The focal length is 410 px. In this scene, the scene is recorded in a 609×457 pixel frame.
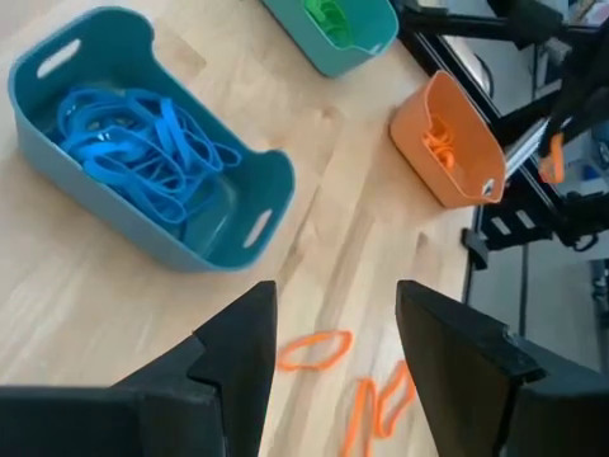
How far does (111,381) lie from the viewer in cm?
23.0

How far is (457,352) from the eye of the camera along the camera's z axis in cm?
7.4

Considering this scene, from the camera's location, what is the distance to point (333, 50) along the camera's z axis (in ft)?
1.30

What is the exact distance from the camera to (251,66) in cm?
36.9

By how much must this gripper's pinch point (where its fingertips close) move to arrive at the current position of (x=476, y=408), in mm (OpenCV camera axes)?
(20, 10, -41)

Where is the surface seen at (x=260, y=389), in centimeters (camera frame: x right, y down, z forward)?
(-0.9, 3.3, 8.4)

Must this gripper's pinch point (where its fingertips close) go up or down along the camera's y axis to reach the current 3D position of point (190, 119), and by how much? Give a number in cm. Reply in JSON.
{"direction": "up", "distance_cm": 9.3}

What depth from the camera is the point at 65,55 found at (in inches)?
9.44

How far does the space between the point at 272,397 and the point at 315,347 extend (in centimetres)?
5.5

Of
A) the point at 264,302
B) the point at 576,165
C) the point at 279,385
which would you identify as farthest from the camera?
the point at 576,165

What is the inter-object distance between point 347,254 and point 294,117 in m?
0.14

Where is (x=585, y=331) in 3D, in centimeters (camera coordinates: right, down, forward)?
(199.5, 73.4, 291.6)

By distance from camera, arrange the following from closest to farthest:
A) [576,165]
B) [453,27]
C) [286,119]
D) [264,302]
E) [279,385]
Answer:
[264,302]
[279,385]
[286,119]
[453,27]
[576,165]

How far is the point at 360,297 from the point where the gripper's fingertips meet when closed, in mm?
274

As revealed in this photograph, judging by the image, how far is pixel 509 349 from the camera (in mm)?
68

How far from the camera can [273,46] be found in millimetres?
395

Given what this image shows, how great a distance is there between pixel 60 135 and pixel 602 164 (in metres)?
3.62

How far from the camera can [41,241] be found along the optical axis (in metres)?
0.23

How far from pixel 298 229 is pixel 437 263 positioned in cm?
20.0

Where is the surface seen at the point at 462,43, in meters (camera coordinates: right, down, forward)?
(0.264, -0.309, 0.690)

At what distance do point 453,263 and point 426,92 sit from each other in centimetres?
20.0

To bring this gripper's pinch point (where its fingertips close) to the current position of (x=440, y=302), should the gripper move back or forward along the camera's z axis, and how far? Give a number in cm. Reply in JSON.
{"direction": "back", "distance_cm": 2.0}

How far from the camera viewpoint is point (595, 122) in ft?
1.15

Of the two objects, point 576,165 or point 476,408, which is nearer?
point 476,408

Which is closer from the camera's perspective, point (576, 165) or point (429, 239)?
point (429, 239)

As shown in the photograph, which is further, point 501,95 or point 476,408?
point 501,95

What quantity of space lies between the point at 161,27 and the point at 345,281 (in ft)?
0.85
